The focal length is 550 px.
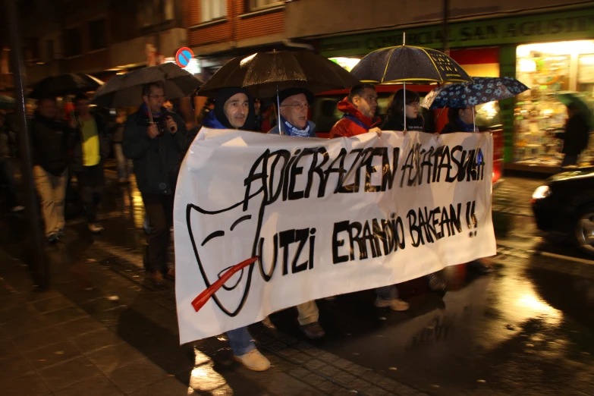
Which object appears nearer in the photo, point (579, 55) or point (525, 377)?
point (525, 377)

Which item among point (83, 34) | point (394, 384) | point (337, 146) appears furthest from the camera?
point (83, 34)

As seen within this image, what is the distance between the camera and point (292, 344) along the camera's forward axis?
14.1 ft

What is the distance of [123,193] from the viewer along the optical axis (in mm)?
11938

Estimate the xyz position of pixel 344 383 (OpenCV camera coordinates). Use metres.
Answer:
(0.32, 1.23, 3.66)

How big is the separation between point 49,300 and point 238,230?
2655mm

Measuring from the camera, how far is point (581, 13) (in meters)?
12.2

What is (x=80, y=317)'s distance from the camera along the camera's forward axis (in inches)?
192

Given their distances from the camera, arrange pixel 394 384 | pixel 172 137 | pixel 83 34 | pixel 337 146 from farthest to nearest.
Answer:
pixel 83 34
pixel 172 137
pixel 337 146
pixel 394 384

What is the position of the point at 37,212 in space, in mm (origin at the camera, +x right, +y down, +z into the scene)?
(-2527, 137, 5387)

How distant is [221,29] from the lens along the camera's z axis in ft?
70.6

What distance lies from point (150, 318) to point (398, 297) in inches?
89.7

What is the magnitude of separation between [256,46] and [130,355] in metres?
17.3

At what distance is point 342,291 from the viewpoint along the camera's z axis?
4344mm

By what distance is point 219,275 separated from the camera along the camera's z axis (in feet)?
12.0

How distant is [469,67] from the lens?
14.8 m

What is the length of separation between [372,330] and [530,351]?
3.95 ft

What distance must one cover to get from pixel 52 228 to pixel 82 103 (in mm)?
1880

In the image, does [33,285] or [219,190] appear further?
[33,285]

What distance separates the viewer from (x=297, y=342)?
434cm

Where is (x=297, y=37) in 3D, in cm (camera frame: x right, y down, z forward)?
(3, -533, 1838)

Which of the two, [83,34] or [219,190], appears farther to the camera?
[83,34]

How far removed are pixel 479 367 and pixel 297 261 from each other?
1478mm
